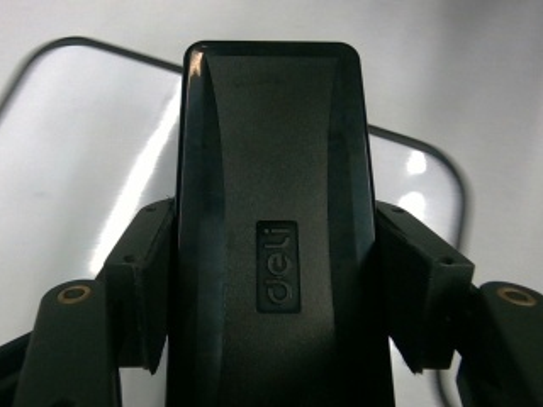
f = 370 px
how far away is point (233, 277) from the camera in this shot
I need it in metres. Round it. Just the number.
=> 0.08
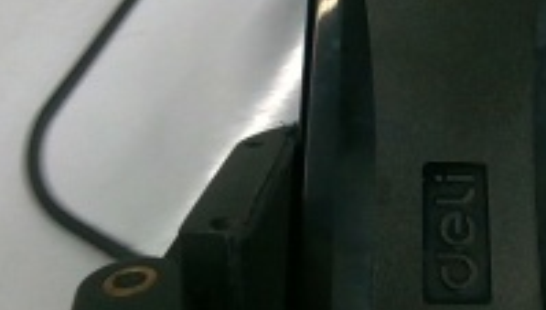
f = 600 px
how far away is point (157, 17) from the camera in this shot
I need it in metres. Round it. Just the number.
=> 0.14
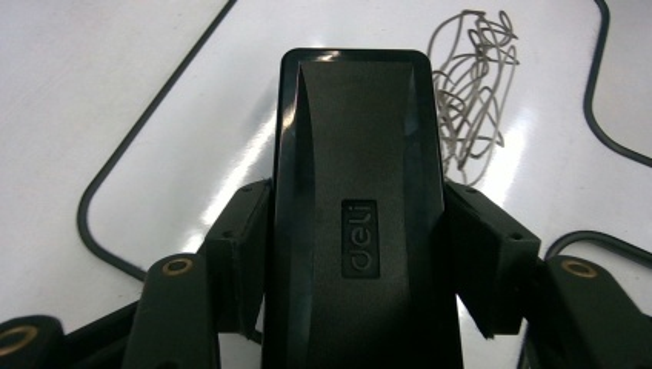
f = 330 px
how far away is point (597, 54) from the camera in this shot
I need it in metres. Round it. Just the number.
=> 0.15
